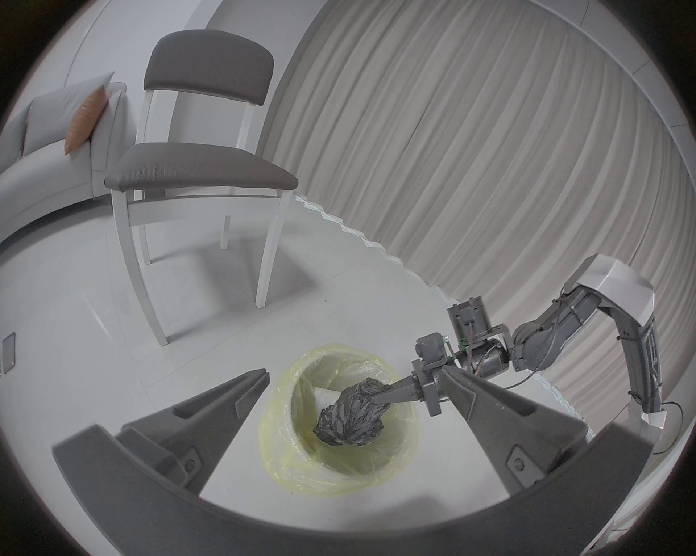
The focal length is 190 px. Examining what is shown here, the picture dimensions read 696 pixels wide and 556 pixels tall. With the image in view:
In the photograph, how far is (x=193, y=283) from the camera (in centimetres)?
55.7

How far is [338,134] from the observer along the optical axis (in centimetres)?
130.9

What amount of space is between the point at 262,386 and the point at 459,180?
1.417 m

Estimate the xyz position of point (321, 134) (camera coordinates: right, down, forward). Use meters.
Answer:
(-0.234, -1.258, 1.371)

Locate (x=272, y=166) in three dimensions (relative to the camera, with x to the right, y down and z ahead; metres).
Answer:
(-0.198, -0.296, 0.426)

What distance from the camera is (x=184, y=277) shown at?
1.820 ft

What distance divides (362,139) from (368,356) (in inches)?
60.13

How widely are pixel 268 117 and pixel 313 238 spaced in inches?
65.23

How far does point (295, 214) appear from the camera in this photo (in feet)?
4.458

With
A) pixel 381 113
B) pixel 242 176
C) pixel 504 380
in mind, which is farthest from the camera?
pixel 381 113

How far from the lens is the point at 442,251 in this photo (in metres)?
1.255

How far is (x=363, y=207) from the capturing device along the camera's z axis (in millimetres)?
1435

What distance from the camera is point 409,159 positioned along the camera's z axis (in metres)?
1.147

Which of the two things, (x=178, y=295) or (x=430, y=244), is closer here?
(x=178, y=295)

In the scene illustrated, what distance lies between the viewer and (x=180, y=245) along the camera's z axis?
0.646 meters

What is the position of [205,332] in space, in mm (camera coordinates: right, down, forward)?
(-425, 157, 466)

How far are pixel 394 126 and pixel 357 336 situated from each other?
4.629 feet

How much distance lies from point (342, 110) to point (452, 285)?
168.4 centimetres

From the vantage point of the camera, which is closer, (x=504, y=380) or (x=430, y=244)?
(x=504, y=380)

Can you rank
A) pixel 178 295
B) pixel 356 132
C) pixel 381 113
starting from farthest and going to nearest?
pixel 356 132 > pixel 381 113 > pixel 178 295

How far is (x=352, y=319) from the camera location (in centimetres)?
77.8

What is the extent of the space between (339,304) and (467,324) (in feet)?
2.019

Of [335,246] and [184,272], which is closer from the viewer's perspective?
[184,272]
